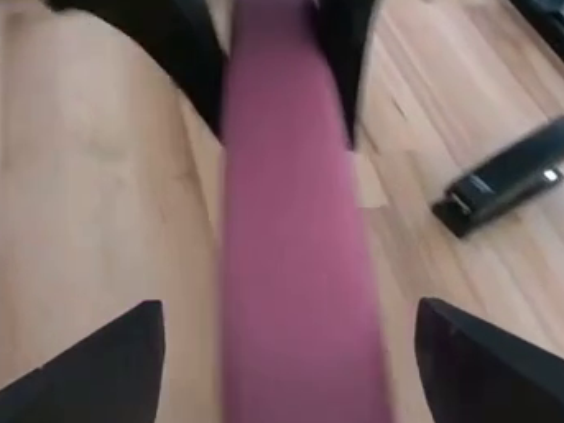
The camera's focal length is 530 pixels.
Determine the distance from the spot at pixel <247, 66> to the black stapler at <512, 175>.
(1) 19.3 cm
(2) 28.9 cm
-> 2
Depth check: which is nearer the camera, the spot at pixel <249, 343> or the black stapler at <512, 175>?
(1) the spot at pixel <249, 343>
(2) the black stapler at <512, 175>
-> 1
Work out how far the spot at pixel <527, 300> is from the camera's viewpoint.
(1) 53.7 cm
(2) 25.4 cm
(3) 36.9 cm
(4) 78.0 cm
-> 3
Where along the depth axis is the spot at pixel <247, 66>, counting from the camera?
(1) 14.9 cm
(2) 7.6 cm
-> 1
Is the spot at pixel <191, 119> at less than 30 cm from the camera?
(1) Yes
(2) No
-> 2
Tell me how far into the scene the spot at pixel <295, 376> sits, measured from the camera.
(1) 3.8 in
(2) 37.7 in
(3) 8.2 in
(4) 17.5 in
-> 1
